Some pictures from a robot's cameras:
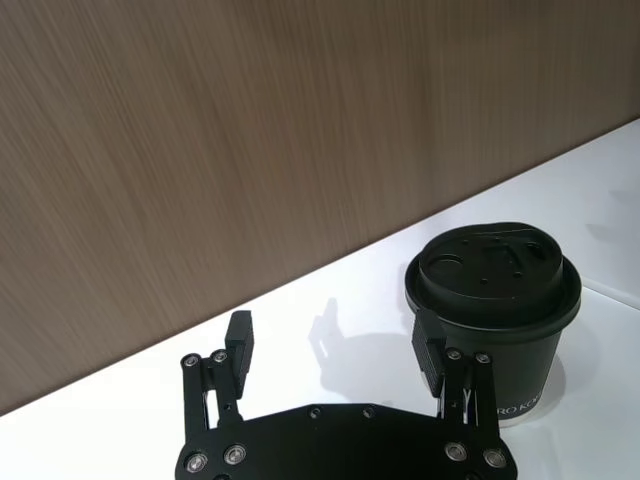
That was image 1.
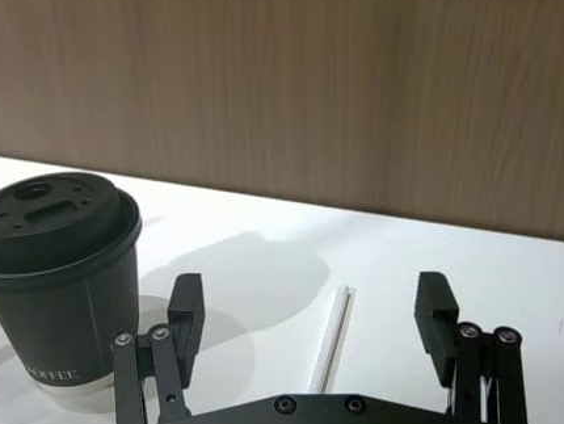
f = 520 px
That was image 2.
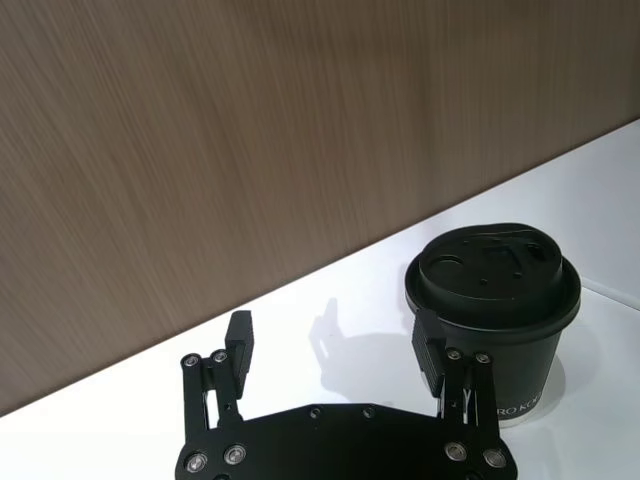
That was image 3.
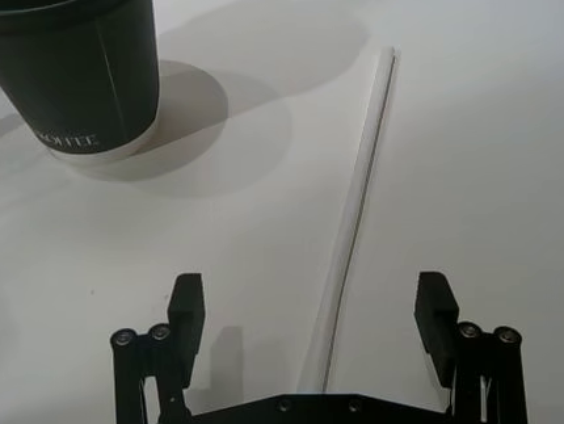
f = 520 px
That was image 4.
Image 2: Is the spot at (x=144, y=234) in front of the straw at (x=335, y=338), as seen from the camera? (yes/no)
no
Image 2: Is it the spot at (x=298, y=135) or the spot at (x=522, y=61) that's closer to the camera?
the spot at (x=522, y=61)
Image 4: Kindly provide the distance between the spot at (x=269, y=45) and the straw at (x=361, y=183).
12.4 centimetres
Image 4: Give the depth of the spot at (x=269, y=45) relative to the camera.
32.3 centimetres
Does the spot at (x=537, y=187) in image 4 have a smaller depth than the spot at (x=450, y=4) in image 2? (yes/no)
yes
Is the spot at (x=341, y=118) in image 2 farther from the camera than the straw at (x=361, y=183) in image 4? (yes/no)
yes
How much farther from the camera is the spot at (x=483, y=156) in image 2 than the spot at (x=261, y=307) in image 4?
18.6 centimetres
